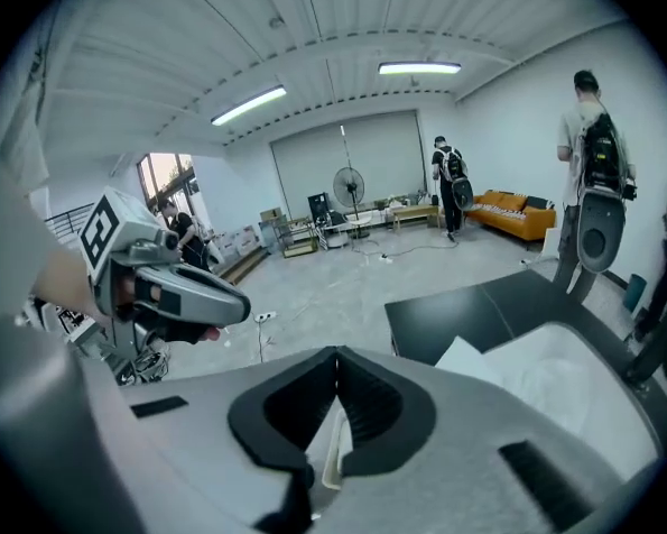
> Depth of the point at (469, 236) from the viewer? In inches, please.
About 94.5 in.
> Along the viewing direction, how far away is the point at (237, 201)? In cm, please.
About 408.6 cm.
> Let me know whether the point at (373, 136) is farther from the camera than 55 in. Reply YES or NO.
YES.
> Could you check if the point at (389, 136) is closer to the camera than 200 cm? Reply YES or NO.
NO.
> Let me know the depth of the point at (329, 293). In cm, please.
About 191.8 cm.
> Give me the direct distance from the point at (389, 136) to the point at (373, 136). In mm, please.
About 372 mm.
